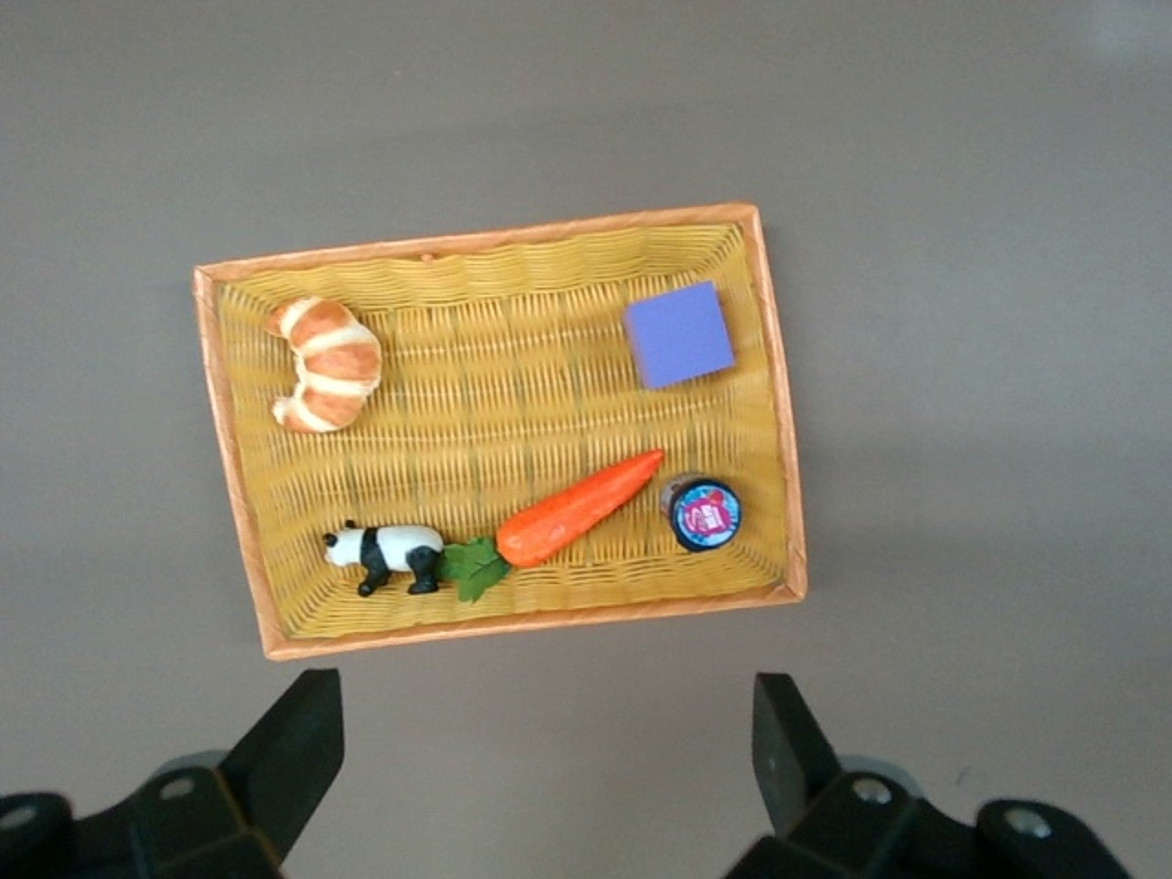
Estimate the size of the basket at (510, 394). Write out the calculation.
Real size ≈ 39.4 cm
Opposite edges: (226, 465), (787, 398)
Size in the image = √((787 − 226)² + (465 − 398)²) = 565 px
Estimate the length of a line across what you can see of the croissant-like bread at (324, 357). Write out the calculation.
Real size ≈ 9.3 cm
Opposite edges: (320, 300), (331, 429)
Size in the image = √((331 − 320)² + (429 − 300)²) = 129 px
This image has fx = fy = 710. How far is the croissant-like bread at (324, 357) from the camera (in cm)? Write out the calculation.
Distance from the camera = focal length × real size ÷ size in the image = 710 × 9.3 ÷ 129 = 51.2 cm
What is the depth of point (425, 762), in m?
0.574
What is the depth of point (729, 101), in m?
0.538
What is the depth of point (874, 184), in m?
0.543
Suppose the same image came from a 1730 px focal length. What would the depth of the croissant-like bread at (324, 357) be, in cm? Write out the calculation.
Distance from the camera = focal length × real size ÷ size in the image = 1730 × 9.3 ÷ 129 = 124.7 cm
